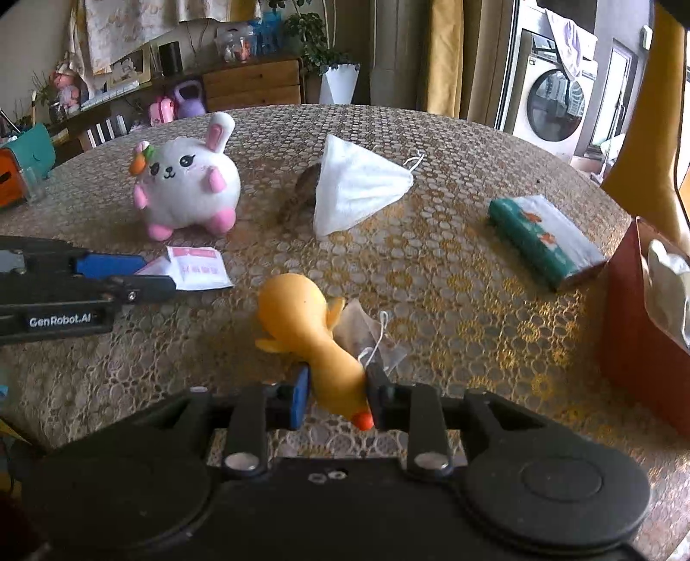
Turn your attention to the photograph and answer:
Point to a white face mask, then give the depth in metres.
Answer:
[355,190], 0.268 metres

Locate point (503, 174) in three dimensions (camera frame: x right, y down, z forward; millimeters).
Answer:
(231, -170, 387)

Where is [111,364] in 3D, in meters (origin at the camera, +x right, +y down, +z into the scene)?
(-0.173, 0.053, 0.195)

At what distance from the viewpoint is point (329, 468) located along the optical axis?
56 millimetres

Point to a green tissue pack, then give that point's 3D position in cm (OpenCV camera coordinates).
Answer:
[543, 240], at (18.8, -5.0, 25.1)

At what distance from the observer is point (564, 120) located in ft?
4.46

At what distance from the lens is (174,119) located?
1427mm

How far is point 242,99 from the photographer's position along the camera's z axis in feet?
4.64

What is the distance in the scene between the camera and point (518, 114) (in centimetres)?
133.6

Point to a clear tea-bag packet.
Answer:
(366, 339)

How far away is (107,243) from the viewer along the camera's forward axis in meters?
0.29

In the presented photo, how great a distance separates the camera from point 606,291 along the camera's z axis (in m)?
0.24

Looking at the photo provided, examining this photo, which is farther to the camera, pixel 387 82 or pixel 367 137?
pixel 387 82

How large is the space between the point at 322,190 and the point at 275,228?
63mm

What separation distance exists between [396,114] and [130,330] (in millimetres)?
565

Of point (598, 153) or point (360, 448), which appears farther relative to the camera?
point (598, 153)

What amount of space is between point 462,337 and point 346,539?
0.19 metres

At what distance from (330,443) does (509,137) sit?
23.99 inches

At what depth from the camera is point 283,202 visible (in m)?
0.33

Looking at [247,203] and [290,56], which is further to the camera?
[290,56]

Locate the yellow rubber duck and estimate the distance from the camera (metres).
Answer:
[308,330], 0.144 metres
